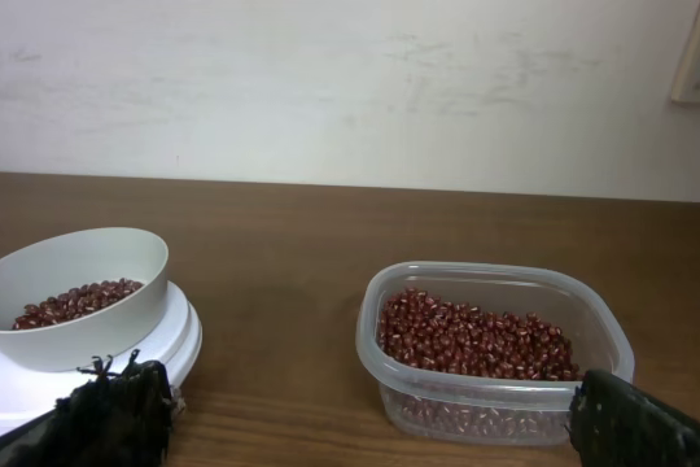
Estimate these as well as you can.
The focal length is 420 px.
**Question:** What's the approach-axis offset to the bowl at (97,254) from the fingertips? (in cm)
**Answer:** 22.1 cm.

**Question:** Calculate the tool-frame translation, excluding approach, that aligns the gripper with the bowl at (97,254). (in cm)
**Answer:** 22.4 cm to the left, then 8.3 cm down.

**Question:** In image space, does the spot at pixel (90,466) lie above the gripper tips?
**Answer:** No.

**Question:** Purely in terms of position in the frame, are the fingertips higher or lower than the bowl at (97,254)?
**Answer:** Lower.

